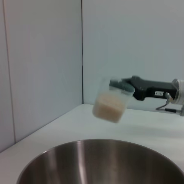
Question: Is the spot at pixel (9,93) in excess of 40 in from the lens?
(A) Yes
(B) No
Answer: B

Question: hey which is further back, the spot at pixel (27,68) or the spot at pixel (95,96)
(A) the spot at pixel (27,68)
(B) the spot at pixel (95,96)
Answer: B

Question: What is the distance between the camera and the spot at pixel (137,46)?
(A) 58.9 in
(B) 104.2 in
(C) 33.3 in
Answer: C

